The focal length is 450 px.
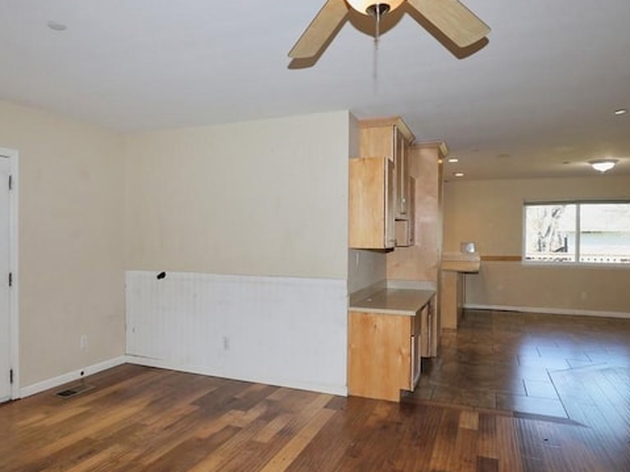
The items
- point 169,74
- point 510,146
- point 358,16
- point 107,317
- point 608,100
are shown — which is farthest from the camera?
point 510,146

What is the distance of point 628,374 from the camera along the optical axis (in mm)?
4642

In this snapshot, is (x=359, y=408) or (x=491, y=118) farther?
(x=491, y=118)

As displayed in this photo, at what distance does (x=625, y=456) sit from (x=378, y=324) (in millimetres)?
1813

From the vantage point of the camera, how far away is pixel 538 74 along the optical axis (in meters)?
3.13

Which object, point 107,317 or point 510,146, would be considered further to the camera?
point 510,146

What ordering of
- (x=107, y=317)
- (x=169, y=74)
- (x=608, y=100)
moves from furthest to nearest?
(x=107, y=317)
(x=608, y=100)
(x=169, y=74)

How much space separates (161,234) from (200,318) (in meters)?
0.99

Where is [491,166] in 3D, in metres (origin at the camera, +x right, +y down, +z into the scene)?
(2.63, -1.03, 7.01)

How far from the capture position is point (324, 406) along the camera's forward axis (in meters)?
3.60

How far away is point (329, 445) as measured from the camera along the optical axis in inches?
115

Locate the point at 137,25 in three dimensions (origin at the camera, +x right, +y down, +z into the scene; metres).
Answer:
(-0.93, -1.09, 2.36)

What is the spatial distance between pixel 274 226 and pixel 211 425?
1.82 meters

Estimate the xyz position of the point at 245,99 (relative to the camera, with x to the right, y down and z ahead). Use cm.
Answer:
(-56, -107, 359)

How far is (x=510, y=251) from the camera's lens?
8.61 m

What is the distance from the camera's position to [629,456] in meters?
2.86

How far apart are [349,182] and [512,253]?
579 cm

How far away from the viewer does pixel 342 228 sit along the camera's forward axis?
3949 millimetres

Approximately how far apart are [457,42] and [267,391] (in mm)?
3138

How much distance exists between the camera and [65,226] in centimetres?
405

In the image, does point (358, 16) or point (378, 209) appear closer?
point (358, 16)

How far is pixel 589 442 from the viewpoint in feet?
9.98

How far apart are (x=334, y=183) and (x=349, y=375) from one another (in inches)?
66.1
